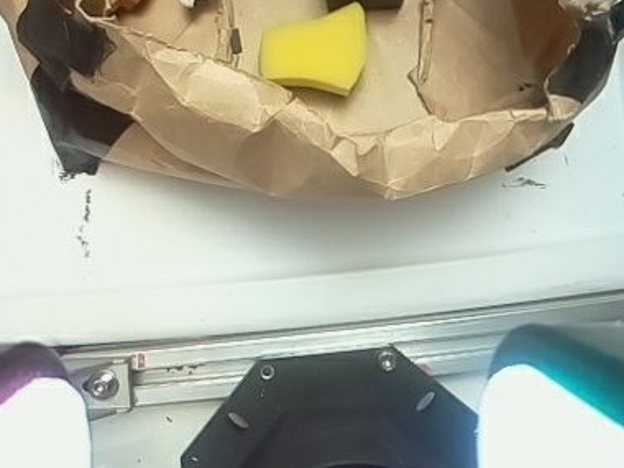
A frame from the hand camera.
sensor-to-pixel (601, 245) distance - 30.2 cm
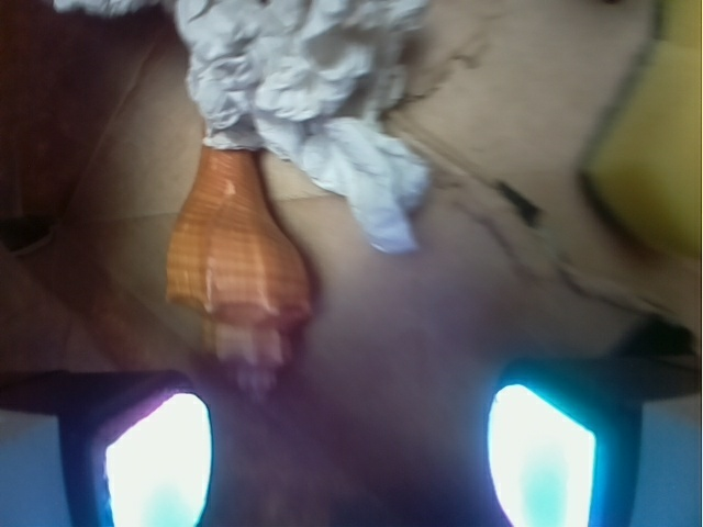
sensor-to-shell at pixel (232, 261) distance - 7.8 cm
